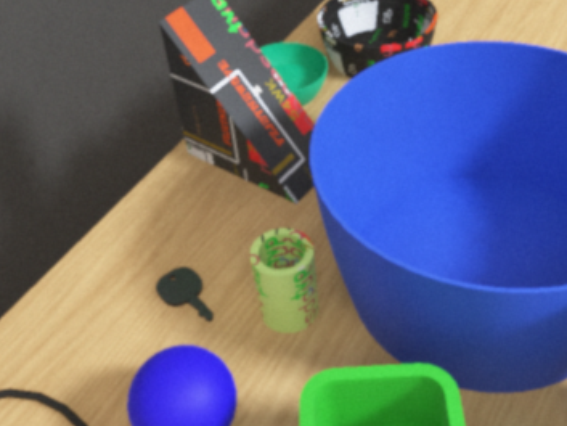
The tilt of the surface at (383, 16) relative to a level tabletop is 72 deg.
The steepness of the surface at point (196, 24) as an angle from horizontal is 48 deg.
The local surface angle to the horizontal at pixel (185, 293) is 2 deg.
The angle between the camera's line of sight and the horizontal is 45 deg.
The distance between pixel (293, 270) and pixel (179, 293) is 3.8 in.
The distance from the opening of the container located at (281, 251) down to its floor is 1.8 in.
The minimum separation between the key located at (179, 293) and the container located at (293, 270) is 1.1 in.
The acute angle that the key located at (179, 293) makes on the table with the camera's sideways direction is 52 deg.
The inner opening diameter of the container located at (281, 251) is 1.1 in.
